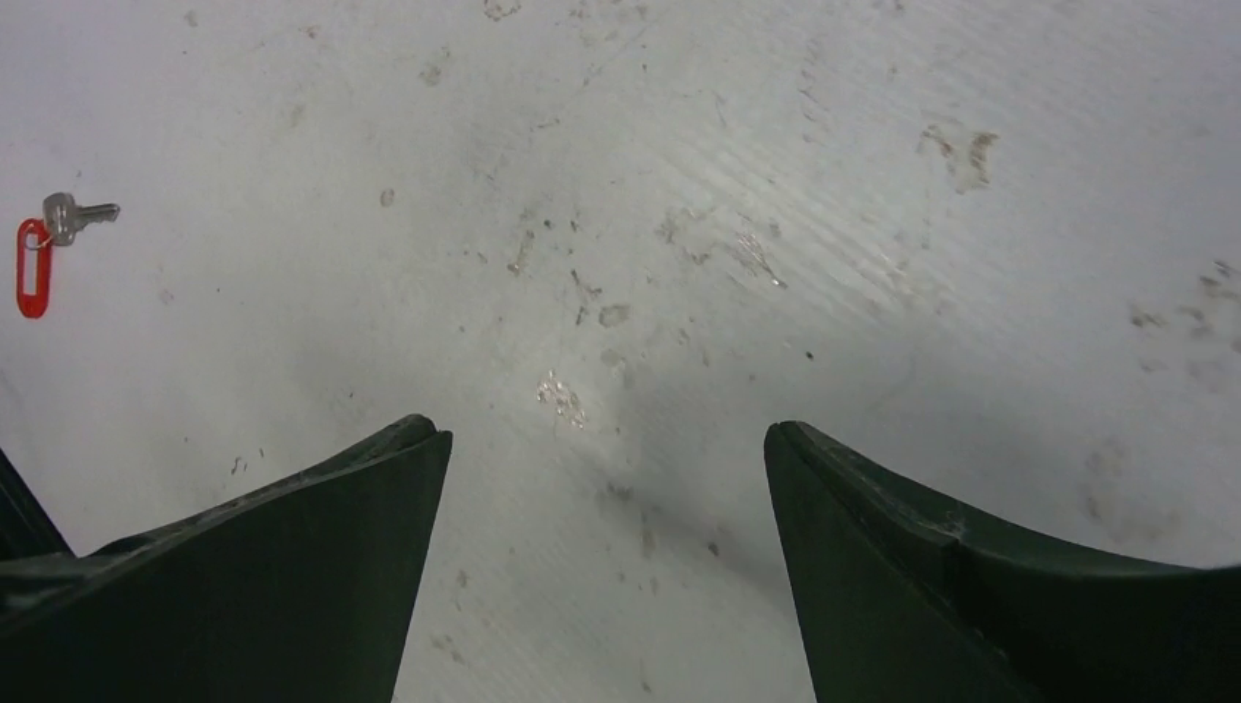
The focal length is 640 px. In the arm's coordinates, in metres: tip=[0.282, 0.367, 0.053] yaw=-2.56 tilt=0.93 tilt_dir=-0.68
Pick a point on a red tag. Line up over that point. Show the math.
Red tag: pixel (32, 296)
Going straight down, the gripper lands at: (664, 411)
Error right in the image ~ -0.328 m
Error up in the image ~ 0.045 m
Image right, in the arm's axes = (cos(yaw), sin(yaw)) = (cos(-2.56), sin(-2.56)) = (-0.836, -0.549)
Image up, in the arm's axes = (-sin(yaw), cos(yaw)) = (0.549, -0.836)
Move = error right * image right + error up * image up = -0.328 * (-0.836, -0.549) + 0.045 * (0.549, -0.836) = (0.299, 0.142) m
New position = tip + move = (0.282, 0.367) + (0.299, 0.142) = (0.581, 0.509) m
Distance to move = sqrt(0.299**2 + 0.142**2) = 0.331 m
Lined up to begin with (within 0.02 m)? 0.331 >= 0.02, so no
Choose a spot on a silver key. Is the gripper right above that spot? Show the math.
Silver key: pixel (66, 218)
Going straight down, the gripper lands at: (664, 411)
Error right in the image ~ -0.301 m
Error up in the image ~ 0.082 m
Image right, in the arm's axes = (cos(yaw), sin(yaw)) = (cos(-2.56), sin(-2.56)) = (-0.836, -0.549)
Image up, in the arm's axes = (-sin(yaw), cos(yaw)) = (0.549, -0.836)
Move = error right * image right + error up * image up = -0.301 * (-0.836, -0.549) + 0.082 * (0.549, -0.836) = (0.297, 0.097) m
New position = tip + move = (0.282, 0.367) + (0.297, 0.097) = (0.579, 0.464) m
Distance to move = sqrt(0.297**2 + 0.097**2) = 0.312 m
Lined up (within 0.02 m)? 0.312 >= 0.02, so no
